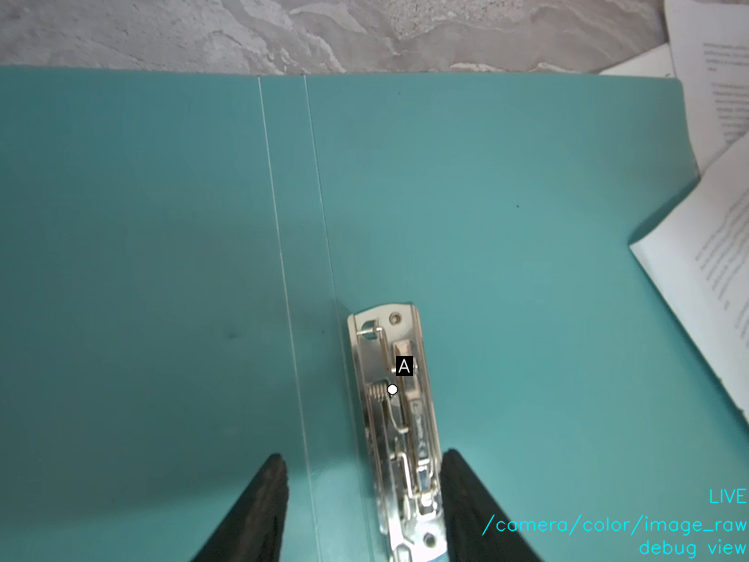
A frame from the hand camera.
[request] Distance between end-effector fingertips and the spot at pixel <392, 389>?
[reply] 3 cm
